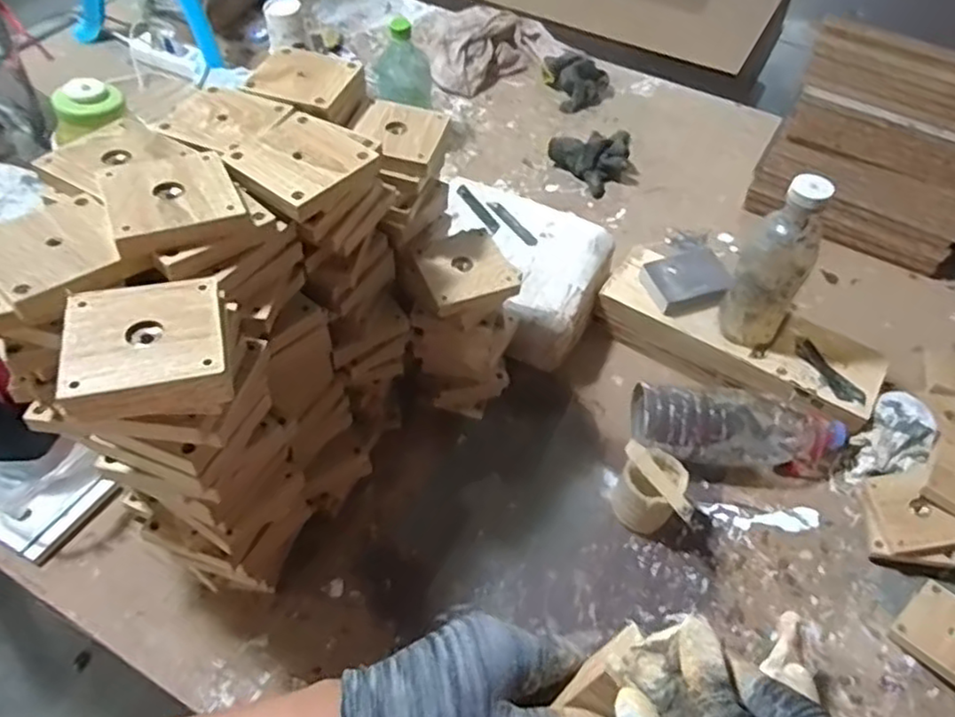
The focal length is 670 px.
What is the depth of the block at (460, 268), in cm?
63.4
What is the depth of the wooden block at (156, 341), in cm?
38.2
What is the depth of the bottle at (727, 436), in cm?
76.5
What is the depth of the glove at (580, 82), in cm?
120.2
